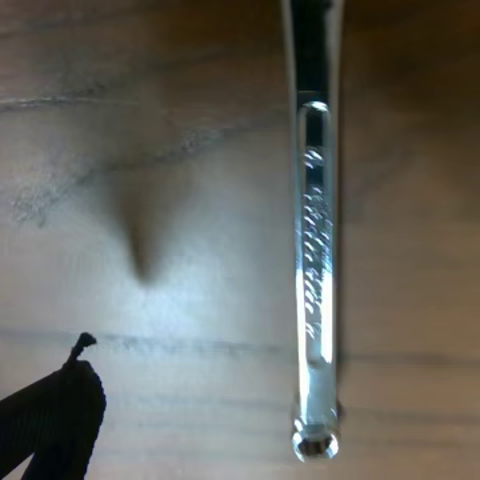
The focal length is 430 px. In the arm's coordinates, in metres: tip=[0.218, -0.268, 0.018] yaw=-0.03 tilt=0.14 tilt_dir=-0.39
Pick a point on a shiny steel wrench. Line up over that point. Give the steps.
Shiny steel wrench: pixel (314, 444)
Spot straight below the gripper: (294, 331)
Gap right in the picture ≈ 0.006 m
Gap up in the picture ≈ -0.049 m
Picture right, in the arm's axes = (cos(yaw), sin(yaw)) = (cos(-0.03), sin(-0.03)) = (1.000, -0.030)
Picture up, in the arm's axes = (-sin(yaw), cos(yaw)) = (0.030, 1.000)
Move = gap right × picture right + gap up × picture up = 0.006 × (1.000, -0.030) + (-0.049) × (0.030, 1.000) = (0.005, -0.049) m
Goal = tip + move = (0.218, -0.268) + (0.005, -0.049) = (0.223, -0.317) m
Distance to move = √(0.005² + (-0.049)²) = 0.049 m
Lined up before moving (within 0.02 m)? 0.049 ≥ 0.02, so no
